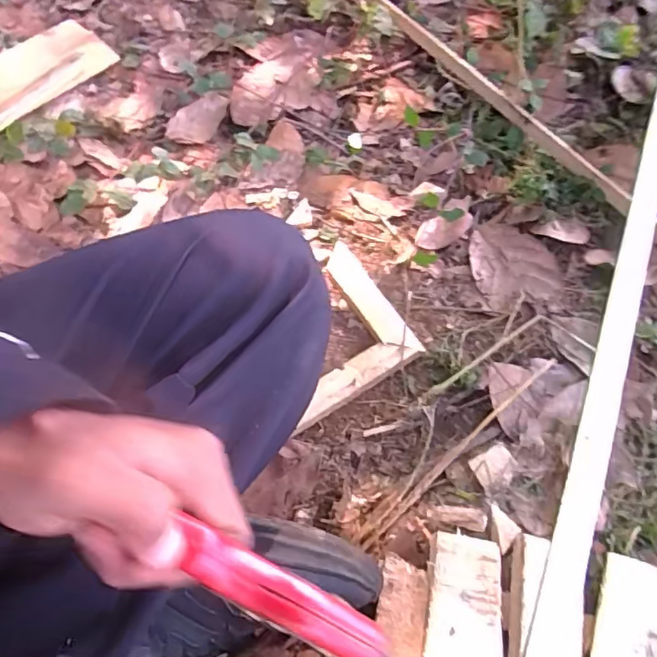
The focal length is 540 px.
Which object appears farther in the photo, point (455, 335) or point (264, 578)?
point (455, 335)

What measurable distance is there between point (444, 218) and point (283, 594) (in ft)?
1.616

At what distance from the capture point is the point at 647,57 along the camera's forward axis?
2.412ft

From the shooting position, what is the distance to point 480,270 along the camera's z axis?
0.593m

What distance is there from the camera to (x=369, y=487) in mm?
489

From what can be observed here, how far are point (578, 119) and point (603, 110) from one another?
2.10 inches

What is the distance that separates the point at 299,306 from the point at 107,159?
46.8cm

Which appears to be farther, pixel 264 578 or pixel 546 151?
pixel 546 151

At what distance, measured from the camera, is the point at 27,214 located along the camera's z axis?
616mm

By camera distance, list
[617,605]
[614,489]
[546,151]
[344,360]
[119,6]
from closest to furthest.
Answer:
1. [617,605]
2. [614,489]
3. [344,360]
4. [546,151]
5. [119,6]

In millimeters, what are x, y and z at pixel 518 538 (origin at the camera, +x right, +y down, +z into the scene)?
(155, 172, 443)

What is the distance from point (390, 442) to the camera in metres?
0.511

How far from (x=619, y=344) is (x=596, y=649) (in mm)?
235

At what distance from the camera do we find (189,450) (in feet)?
0.734

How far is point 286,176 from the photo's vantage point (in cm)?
65.3

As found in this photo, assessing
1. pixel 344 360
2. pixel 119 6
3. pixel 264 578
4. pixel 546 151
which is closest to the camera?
pixel 264 578

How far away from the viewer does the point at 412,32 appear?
2.417 feet

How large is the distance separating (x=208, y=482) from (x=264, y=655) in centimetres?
28.2

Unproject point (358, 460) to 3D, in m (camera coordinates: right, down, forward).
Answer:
(0.028, 0.123, 0.506)

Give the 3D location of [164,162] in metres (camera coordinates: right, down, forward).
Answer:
(-0.184, -0.187, 0.611)

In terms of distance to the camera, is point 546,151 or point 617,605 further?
point 546,151

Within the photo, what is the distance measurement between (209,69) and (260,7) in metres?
0.146

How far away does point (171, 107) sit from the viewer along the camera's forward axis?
73.2cm
